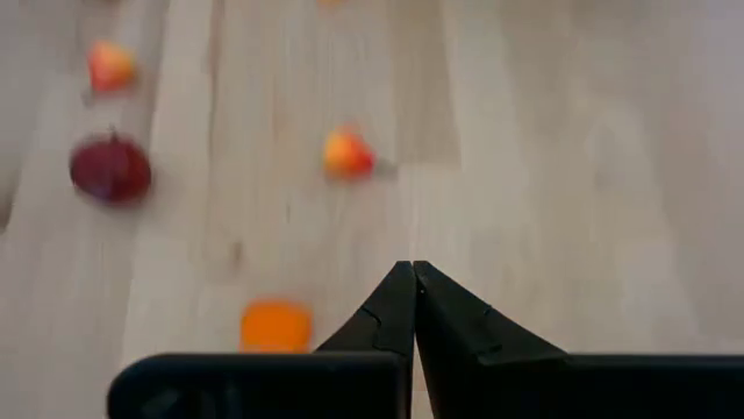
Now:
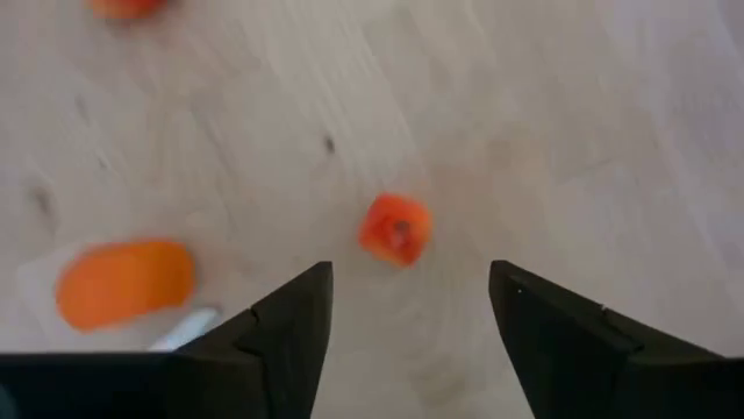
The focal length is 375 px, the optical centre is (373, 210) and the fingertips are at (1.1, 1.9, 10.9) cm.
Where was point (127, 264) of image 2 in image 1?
[280, 318]
